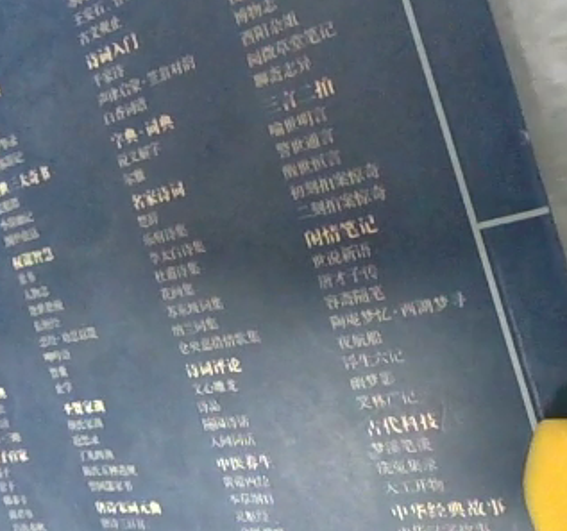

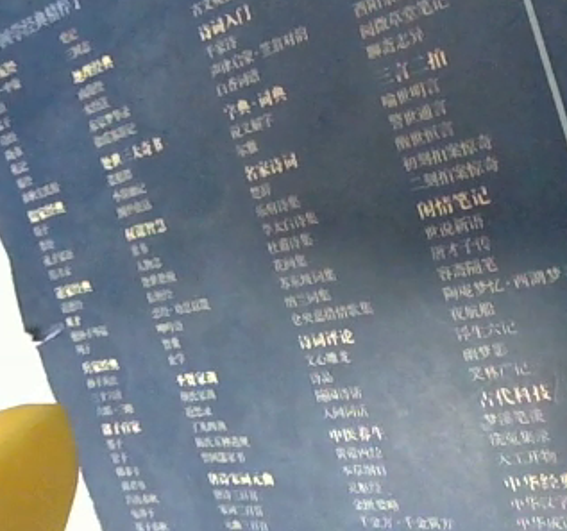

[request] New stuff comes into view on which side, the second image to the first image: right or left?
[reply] right
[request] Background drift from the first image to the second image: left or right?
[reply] right
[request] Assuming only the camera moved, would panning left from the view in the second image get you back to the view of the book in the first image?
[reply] no
